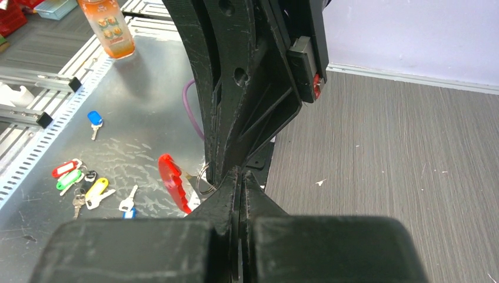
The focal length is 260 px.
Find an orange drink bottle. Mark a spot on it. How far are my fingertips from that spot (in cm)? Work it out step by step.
Where the fingertips would meet: pixel (241, 175), depth: about 14.9 cm
Orange drink bottle: pixel (105, 20), depth: about 58.7 cm
Forward = object depth - fingertip depth = 58.7 - 14.9 = 43.8 cm
Right of the fingertips: about -32.6 cm
Down from the fingertips: about -30.7 cm
Total distance = sqrt(forward^2 + right^2 + down^2) = sqrt(43.8^2 + (-32.6)^2 + (-30.7)^2) = 62.6 cm
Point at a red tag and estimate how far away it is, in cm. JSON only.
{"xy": [170, 172], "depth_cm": 20.8}
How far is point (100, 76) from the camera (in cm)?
65.0
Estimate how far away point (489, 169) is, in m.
0.490
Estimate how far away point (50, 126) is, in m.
0.564
